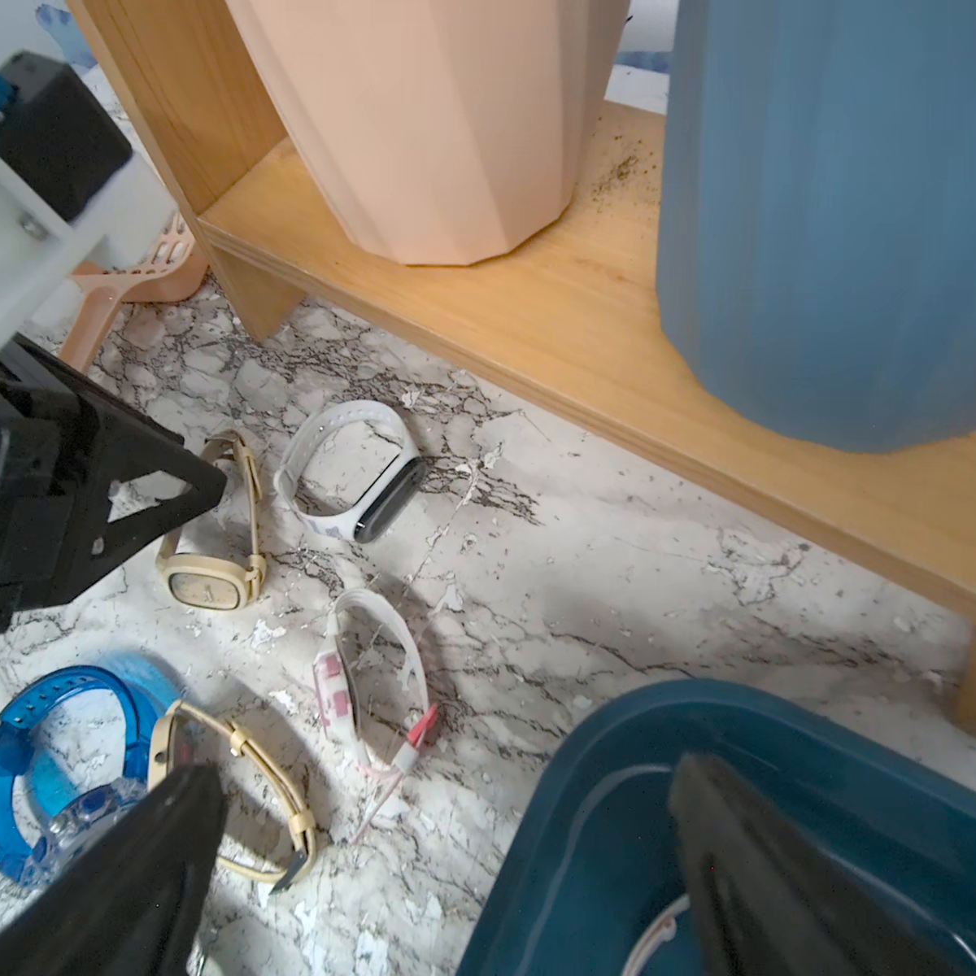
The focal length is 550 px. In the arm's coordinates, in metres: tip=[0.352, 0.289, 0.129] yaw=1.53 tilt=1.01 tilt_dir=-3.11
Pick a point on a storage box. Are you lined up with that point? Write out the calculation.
Storage box: at (915, 793)
Going straight down, the gripper lands at: (467, 817)
Error right in the image ~ 0.111 m
Error up in the image ~ 0.004 m
Image right, in the arm's axes = (cos(yaw), sin(yaw)) = (cos(1.53), sin(1.53)) = (0.041, 0.999)
Image up, in the arm's axes = (-sin(yaw), cos(yaw)) = (-0.999, 0.041)
Move = error right * image right + error up * image up = 0.111 * (0.041, 0.999) + 0.004 * (-0.999, 0.041) = (0.001, 0.111) m
Target = tip + move = (0.352, 0.289) + (0.001, 0.111) = (0.353, 0.400) m
Distance to move = sqrt(0.001**2 + 0.111**2) = 0.111 m
Lined up (within 0.02 m)? 0.111 >= 0.02, so no
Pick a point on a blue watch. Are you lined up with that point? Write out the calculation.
Blue watch: at (51, 762)
Going straight down, the gripper lands at: (467, 817)
Error right in the image ~ -0.171 m
Error up in the image ~ 0.017 m
Image right, in the arm's axes = (cos(yaw), sin(yaw)) = (cos(1.53), sin(1.53)) = (0.041, 0.999)
Image up, in the arm's axes = (-sin(yaw), cos(yaw)) = (-0.999, 0.041)
Move = error right * image right + error up * image up = -0.171 * (0.041, 0.999) + 0.017 * (-0.999, 0.041) = (-0.024, -0.170) m
Target = tip + move = (0.352, 0.289) + (-0.024, -0.170) = (0.328, 0.119) m
Distance to move = sqrt((-0.024)**2 + (-0.170)**2) = 0.172 m
Lined up (within 0.02 m)? 0.172 >= 0.02, so no
